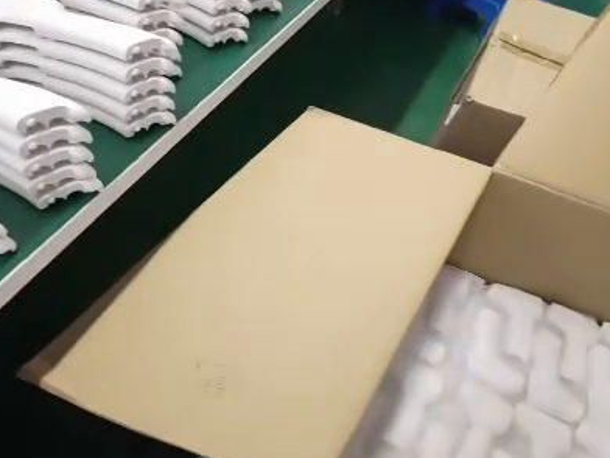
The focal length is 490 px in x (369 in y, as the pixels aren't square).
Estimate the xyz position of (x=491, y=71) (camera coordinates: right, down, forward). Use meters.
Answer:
(0.247, -0.270, 0.634)

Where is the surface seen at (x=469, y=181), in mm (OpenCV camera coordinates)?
(171, -63, 487)

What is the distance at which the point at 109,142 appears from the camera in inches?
13.91

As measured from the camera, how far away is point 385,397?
582 mm

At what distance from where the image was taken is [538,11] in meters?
0.75

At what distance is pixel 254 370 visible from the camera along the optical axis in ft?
1.13

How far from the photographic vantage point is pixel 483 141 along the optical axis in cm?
58.1

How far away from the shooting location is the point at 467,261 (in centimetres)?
72.7

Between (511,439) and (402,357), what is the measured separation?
194mm

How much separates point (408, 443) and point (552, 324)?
0.32 m

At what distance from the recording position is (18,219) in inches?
11.77

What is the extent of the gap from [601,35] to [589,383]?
0.57m

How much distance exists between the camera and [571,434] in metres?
0.57

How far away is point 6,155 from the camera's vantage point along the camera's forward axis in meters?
0.28

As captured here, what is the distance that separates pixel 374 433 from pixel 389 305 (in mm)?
308

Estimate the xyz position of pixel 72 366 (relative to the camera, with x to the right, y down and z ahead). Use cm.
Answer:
(-15.7, 12.7, 34.5)
